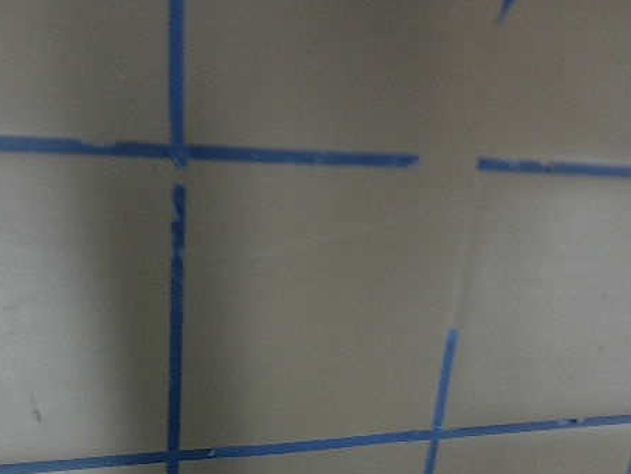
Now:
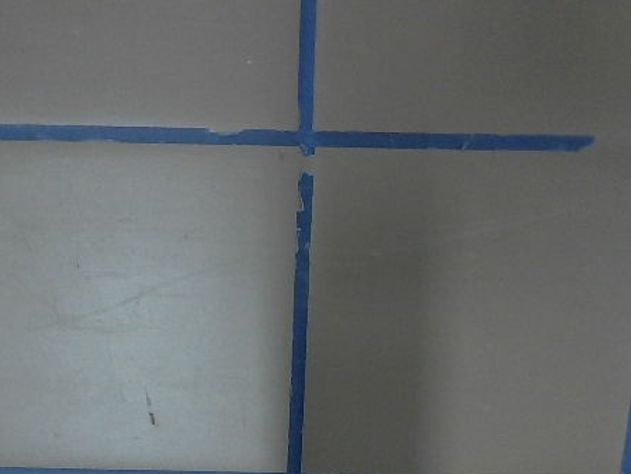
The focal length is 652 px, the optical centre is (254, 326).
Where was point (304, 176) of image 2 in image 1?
[177, 187]
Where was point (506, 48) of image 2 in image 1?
[352, 77]
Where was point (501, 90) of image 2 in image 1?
[347, 114]
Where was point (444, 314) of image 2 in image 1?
[300, 306]
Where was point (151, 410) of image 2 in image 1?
[36, 408]
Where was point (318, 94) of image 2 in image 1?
[189, 113]
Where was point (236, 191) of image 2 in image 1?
[113, 202]
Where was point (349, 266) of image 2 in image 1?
[219, 268]
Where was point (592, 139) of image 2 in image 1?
[417, 158]
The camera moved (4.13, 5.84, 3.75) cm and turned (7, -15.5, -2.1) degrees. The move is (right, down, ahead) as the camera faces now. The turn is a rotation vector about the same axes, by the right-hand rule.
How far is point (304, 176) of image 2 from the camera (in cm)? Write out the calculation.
Match in image 1: (177, 187)
Lens distortion: small
Without the rotation = (177, 187) rotated by (-7, 15.5, 2.1) degrees = (358, 269)
Disparity in y = 269 − 176 = 93 px
Pixels from centre = 269 − 326 = -57 px
Depth = (focal length × move down − pixels from centre × move ahead) ÷ disparity = (652 × 5.84 − (-57) × 3.75) ÷ 93 = (3807.68 − (-213.75)) ÷ 93 = 4021.43 ÷ 93 = 43.2 cm
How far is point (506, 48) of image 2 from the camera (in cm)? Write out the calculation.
Match in image 1: (352, 77)
Lens distortion: small
Without the rotation = (352, 77) rotated by (-7, 15.5, 2.1) degrees = (545, 156)
Disparity in y = 156 − 48 = 108 px
Pixels from centre = 156 − 326 = -170 px
Depth = (focal length × move down − pixels from centre × move ahead) ÷ disparity = (652 × 5.84 − (-170) × 3.75) ÷ 108 = (3807.68 − (-637.5)) ÷ 108 = 4445.18 ÷ 108 = 41.2 cm
